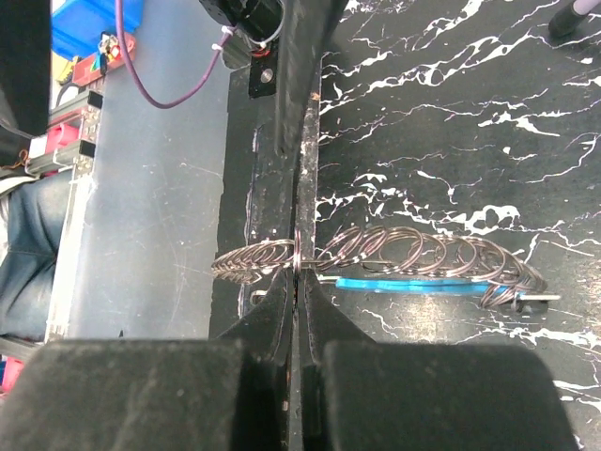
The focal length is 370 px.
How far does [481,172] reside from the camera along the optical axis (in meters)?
0.332

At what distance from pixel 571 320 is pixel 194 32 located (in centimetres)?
65.9

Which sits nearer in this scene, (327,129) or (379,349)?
(379,349)

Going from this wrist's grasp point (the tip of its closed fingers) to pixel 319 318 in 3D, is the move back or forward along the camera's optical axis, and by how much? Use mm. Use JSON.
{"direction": "back", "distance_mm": 56}

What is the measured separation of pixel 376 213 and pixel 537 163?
0.148 m

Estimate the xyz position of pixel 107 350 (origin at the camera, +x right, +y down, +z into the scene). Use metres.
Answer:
(-0.018, 0.011, 0.033)

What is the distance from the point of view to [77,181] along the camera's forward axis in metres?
0.772

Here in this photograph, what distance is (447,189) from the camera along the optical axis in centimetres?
34.6

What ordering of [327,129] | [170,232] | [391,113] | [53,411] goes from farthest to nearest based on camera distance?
1. [170,232]
2. [327,129]
3. [391,113]
4. [53,411]

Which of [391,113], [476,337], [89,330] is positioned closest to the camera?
[476,337]

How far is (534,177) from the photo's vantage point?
307mm

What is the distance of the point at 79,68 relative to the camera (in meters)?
0.821

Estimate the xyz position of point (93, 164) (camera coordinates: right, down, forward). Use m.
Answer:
(-0.423, -0.131, 0.745)

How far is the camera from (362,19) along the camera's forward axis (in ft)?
1.421

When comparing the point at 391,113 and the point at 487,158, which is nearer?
the point at 487,158

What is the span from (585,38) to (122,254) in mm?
666

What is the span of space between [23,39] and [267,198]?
37.8cm

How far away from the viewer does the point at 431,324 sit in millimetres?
333

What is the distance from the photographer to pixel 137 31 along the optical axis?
737 millimetres

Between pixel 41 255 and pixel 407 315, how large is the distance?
0.875 metres

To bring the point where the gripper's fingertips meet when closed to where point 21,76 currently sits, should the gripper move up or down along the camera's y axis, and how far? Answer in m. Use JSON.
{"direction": "up", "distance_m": 0.058}

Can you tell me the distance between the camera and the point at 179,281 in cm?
53.3

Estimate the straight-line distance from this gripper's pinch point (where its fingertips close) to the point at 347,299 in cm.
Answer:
24.5

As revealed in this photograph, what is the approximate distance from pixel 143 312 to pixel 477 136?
1.692 feet

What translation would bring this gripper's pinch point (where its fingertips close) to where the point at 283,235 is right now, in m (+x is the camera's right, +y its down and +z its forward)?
(-0.020, -0.012, 0.299)

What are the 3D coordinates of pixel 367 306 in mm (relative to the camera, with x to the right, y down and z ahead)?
(67, 78, 370)
